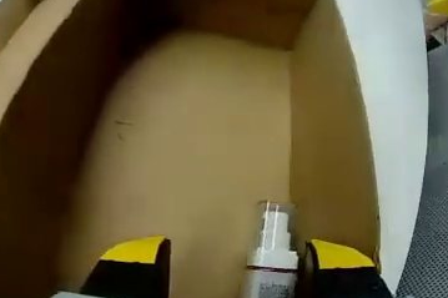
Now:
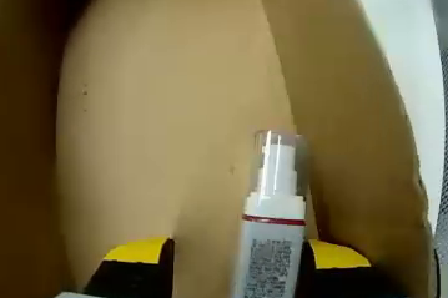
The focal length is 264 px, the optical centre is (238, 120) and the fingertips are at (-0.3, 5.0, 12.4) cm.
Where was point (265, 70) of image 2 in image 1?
[277, 157]
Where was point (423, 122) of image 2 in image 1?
[391, 227]
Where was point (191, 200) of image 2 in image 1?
[193, 240]
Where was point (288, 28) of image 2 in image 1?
[307, 131]
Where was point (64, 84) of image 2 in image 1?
[110, 107]
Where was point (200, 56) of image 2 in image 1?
[231, 129]
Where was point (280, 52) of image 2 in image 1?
[293, 146]
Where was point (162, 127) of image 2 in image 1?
[185, 176]
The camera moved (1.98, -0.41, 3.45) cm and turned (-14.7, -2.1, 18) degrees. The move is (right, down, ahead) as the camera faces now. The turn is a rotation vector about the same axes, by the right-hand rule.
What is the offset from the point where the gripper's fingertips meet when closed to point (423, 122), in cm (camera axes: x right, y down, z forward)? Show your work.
In image 1: (391, 227)
Lens distortion: too large to triangulate
Depth by eye ~ 15.4 cm
Right of the camera ~ 13.2 cm
Down from the camera ~ 0.2 cm
Offset = (right, down, depth) - fingertips = (13.2, 0.2, 15.4) - (-0.3, 5.0, 12.4) = (13.5, -4.8, 3.0) cm
Is that point where the fingertips would close? no
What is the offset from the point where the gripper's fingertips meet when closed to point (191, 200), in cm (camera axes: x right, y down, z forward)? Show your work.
In image 1: (193, 240)
Lens distortion: noticeable, but triangulation still works here
With the camera's turn undone = (193, 240) rotated by (14.7, 2.1, -18) degrees = (232, 172)
Shift in x = 232 - 191 = 41 px
Pixels from centre = 232 - 238 = -6 px
Depth = (focal length * move right - pixels from centre * move ahead) / shift = (264 * 1.98 - (-6) * 3.45) / 41 = (522.72 - (-20.7)) / 41 = 543.42 / 41 = 13.3 cm
Right of the camera ~ -2.5 cm
Down from the camera ~ 4.2 cm
Offset = (right, down, depth) - fingertips = (-2.5, 4.2, 13.3) - (-0.3, 5.0, 12.4) = (-2.2, -0.8, 0.9) cm
Is that point where the fingertips would close? maybe
